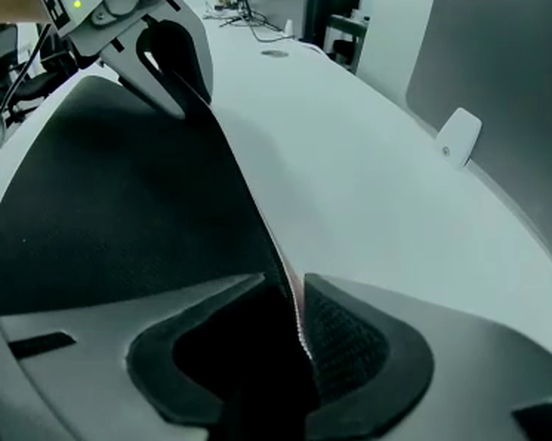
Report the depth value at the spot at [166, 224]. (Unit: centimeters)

~15.2 cm.

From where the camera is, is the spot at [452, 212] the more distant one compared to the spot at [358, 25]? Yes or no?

No.

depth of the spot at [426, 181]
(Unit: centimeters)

~18.7 cm.

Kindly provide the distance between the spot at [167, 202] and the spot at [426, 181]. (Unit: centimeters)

~22.8 cm.

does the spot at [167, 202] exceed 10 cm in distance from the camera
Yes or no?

Yes.

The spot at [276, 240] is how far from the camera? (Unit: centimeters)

~14.7 cm.

